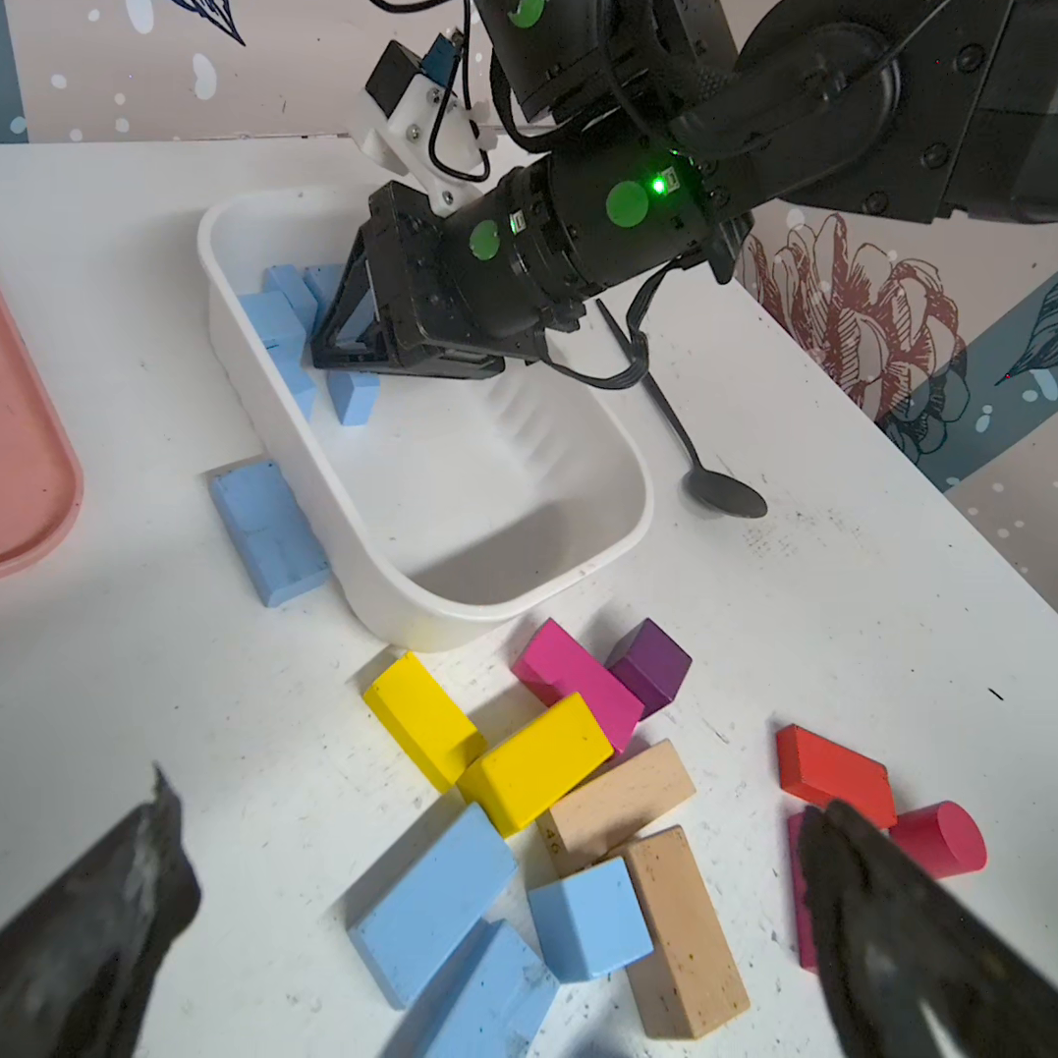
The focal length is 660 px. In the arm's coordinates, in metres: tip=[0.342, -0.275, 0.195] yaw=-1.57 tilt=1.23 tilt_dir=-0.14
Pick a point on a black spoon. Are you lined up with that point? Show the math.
Black spoon: pixel (724, 493)
Spot straight below the gripper: (279, 979)
Error right in the picture: about 0.234 m
Error up in the picture: about 0.249 m
Picture right, in the arm's axes = (cos(yaw), sin(yaw)) = (cos(-1.57), sin(-1.57)) = (0.001, -1.000)
Picture up, in the arm's axes = (-sin(yaw), cos(yaw)) = (1.000, 0.001)
Move = error right * picture right + error up * picture up = 0.234 * (0.001, -1.000) + 0.249 * (1.000, 0.001) = (0.249, -0.234) m
New position = tip + move = (0.342, -0.275) + (0.249, -0.234) = (0.591, -0.509) m
Length of the move = sqrt(0.249^2 + (-0.234)^2) = 0.342 m
Lined up (within 0.02 m)? 0.342 >= 0.02, so no
